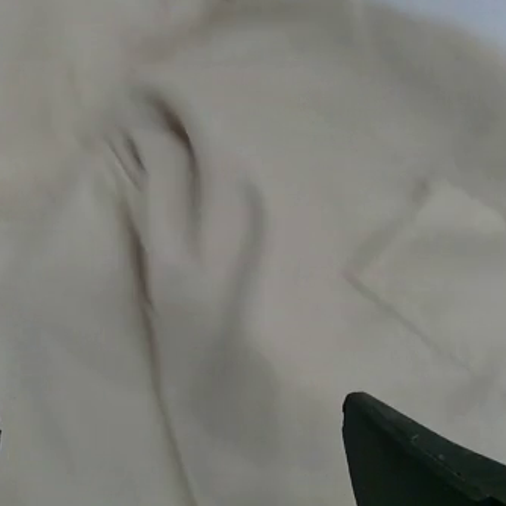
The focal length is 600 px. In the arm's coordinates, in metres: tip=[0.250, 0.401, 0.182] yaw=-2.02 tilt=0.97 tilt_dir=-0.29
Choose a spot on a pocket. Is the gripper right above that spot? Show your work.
Pocket: at (491, 305)
Spot straight below the gripper: (251, 392)
Offset right in the image ≈ 0.110 m
Offset up in the image ≈ 0.039 m
Image right, in the arm's axes = (cos(yaw), sin(yaw)) = (cos(-2.02), sin(-2.02)) = (-0.434, -0.901)
Image up, in the arm's axes = (-sin(yaw), cos(yaw)) = (0.901, -0.434)
Move = offset right × image right + offset up × image up = 0.110 × (-0.434, -0.901) + 0.039 × (0.901, -0.434) = (-0.013, -0.116) m
Target = tip + move = (0.250, 0.401) + (-0.013, -0.116) = (0.237, 0.285) m
Length of the move = √((-0.013)² + (-0.116)²) = 0.117 m
Lined up (within 0.02 m)? 0.117 ≥ 0.02, so no
